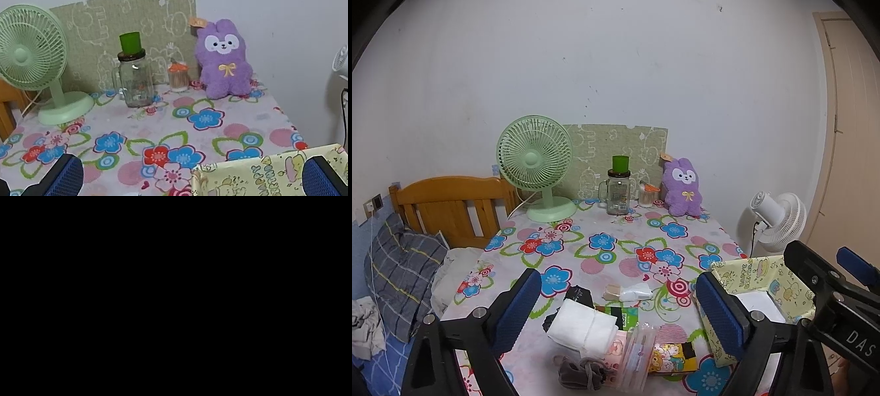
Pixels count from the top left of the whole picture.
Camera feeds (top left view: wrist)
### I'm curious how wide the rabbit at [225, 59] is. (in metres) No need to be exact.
0.13

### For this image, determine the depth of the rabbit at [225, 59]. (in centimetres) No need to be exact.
67

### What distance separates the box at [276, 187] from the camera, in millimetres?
316

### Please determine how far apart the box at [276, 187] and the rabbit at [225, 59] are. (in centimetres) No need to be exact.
41

